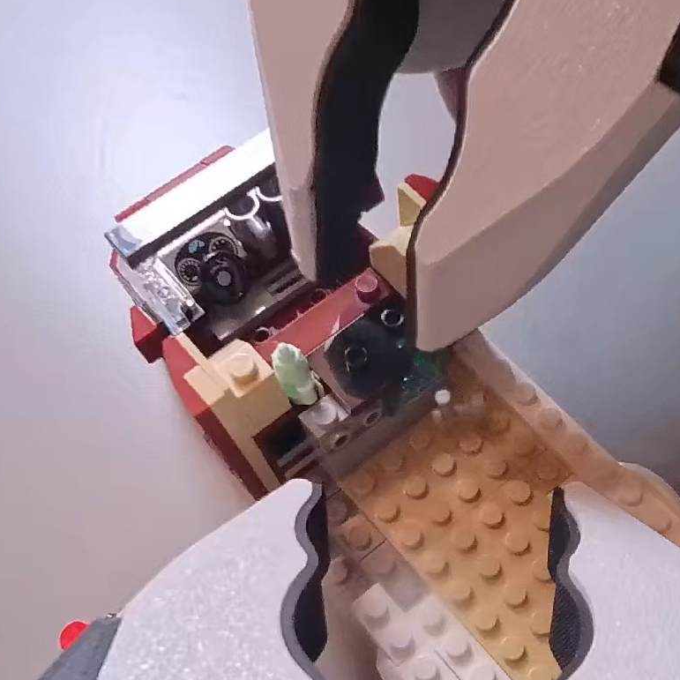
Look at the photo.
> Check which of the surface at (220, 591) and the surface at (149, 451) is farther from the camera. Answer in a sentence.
For the surface at (220, 591) versus the surface at (149, 451), the deeper object is the surface at (149, 451).
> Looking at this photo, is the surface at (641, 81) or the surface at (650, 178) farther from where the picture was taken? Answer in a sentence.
Comparing the surface at (650, 178) and the surface at (641, 81), the more distant object is the surface at (650, 178).
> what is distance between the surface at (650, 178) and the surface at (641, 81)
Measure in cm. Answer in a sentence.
A string stretched from the surface at (650, 178) to the surface at (641, 81) would measure 13.6 centimetres.
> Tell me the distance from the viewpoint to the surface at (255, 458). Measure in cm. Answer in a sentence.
In camera coordinates, the surface at (255, 458) has a depth of 14.3 centimetres.
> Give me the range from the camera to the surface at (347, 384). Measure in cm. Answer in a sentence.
The camera is separated from the surface at (347, 384) by 14.1 centimetres.
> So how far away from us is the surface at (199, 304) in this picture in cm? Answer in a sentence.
The surface at (199, 304) lies at roughly 15.7 centimetres from the camera.
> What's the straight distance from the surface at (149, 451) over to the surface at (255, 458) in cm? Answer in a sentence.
Between the surface at (149, 451) and the surface at (255, 458), the distance is 5.7 centimetres.
